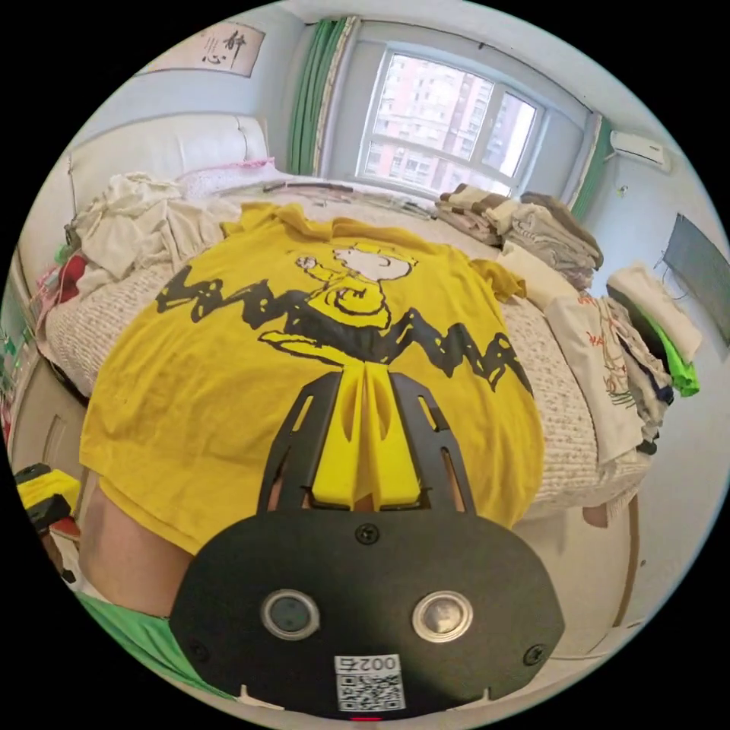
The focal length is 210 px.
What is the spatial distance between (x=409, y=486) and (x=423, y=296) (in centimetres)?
31.5

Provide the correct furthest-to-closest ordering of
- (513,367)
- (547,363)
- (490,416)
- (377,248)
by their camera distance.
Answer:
(377,248), (547,363), (513,367), (490,416)

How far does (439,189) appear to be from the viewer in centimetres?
204.2

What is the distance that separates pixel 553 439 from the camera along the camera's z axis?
21.1cm

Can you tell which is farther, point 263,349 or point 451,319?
point 451,319

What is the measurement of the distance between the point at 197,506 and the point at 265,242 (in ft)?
1.542

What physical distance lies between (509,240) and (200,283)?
109.3cm

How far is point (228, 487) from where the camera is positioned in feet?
0.556

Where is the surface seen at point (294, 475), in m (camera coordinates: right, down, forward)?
(-0.024, 0.034, 0.063)

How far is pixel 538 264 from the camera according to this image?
1.510 feet

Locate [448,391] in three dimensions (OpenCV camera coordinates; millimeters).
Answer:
(87, 21, 219)

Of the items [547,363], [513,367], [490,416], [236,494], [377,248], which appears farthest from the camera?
[377,248]

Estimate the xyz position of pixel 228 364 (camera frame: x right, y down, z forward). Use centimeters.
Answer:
(-14.4, -0.7, 19.5)

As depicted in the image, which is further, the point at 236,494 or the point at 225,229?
the point at 225,229

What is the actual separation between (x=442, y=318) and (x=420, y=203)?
110.8 centimetres

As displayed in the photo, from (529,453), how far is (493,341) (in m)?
0.164

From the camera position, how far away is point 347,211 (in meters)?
0.703

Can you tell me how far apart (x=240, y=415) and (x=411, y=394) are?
0.169m

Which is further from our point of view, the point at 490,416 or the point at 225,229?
the point at 225,229

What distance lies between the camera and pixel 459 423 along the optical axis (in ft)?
0.662

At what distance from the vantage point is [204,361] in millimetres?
191

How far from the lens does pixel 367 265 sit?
14.79 inches

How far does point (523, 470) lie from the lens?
0.188 metres
